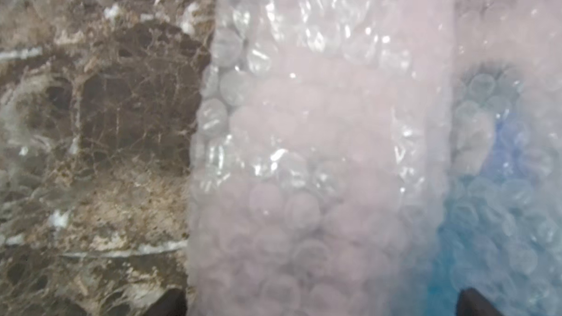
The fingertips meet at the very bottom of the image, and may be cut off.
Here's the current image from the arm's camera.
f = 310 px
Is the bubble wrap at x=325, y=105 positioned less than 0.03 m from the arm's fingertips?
no
